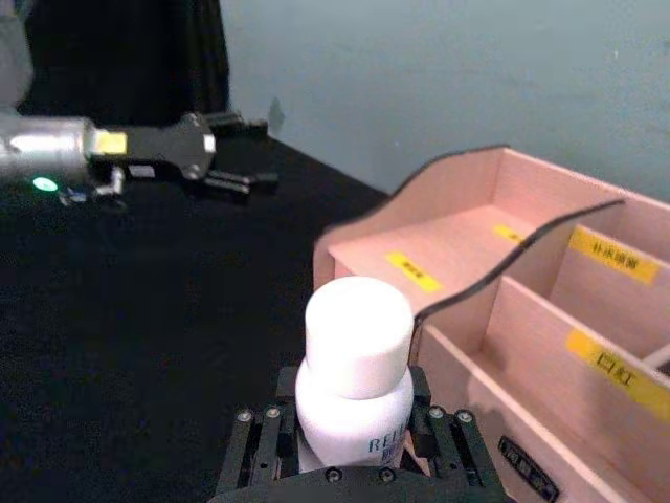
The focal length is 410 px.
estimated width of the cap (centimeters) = 3.2
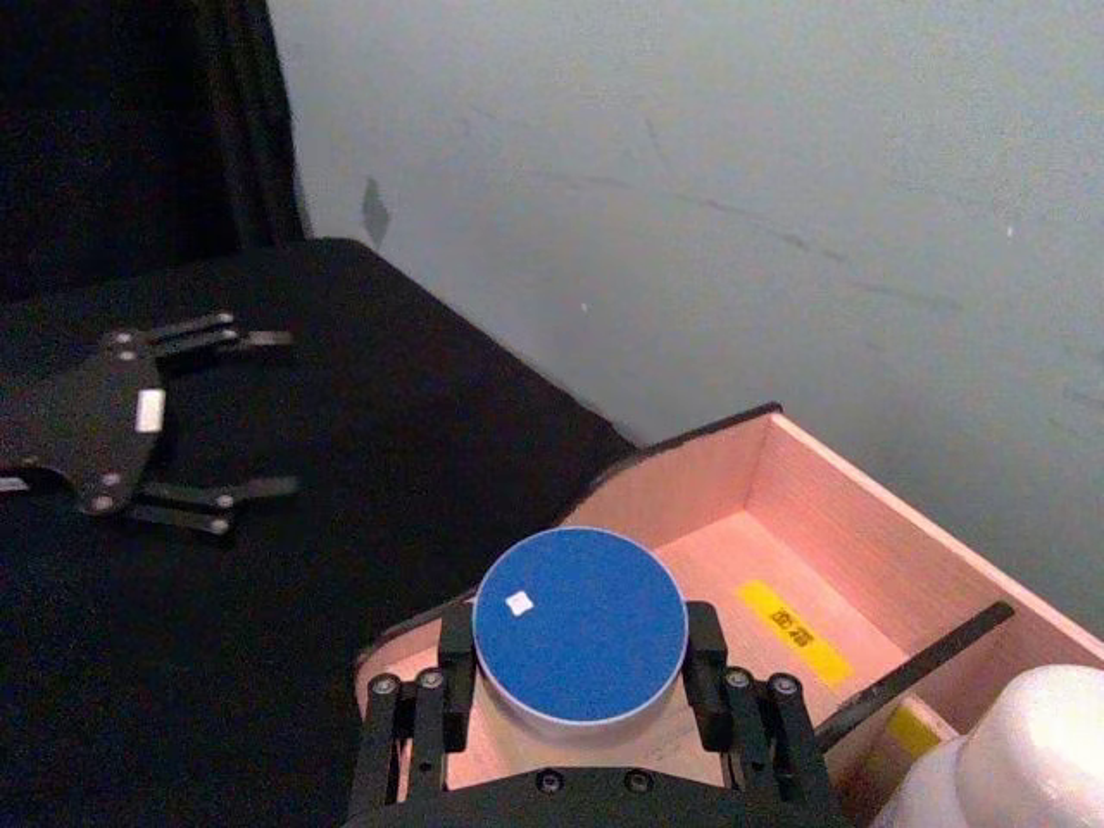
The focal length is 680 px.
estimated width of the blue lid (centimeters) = 4.6
